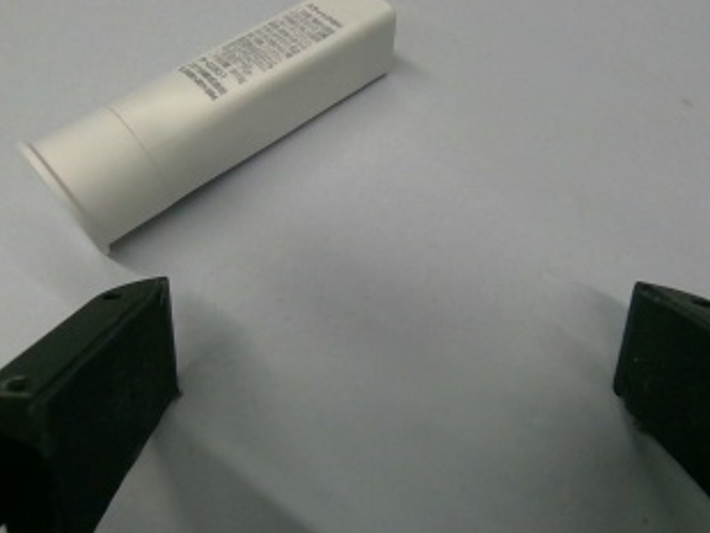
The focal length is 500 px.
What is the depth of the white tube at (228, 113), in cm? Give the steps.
True size ≈ 2.3 cm
Edges: (194, 60), (253, 153)
Apparent size = sqrt((253 - 194)^2 + (153 - 60)^2) = 110 px
Distance from the camera = focal length * true size / apparent size = 500 * 2.3 / 110 = 10.5 cm
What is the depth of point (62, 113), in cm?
13.2
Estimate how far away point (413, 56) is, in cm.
14.2
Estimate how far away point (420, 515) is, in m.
0.088
